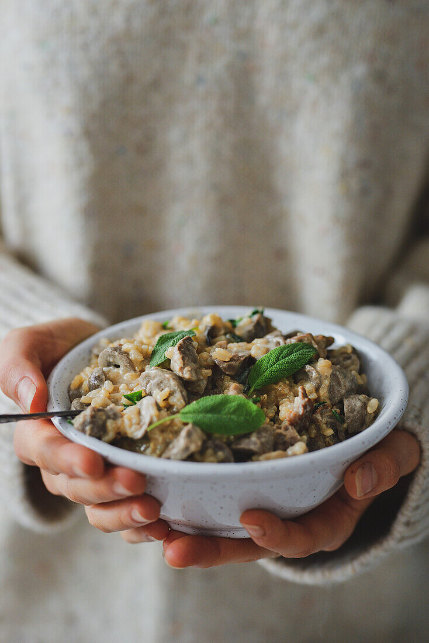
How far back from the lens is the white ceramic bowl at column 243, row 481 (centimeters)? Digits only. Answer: 32.4
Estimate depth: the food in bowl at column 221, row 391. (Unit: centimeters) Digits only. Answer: 38.8
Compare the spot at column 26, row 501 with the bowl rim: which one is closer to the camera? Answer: bowl rim
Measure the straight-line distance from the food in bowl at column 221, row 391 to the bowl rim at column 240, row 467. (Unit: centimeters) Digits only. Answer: 7.3
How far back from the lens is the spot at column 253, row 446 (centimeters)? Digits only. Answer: 33.9
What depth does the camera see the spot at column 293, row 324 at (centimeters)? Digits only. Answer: 47.0
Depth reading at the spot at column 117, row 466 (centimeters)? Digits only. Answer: 33.5
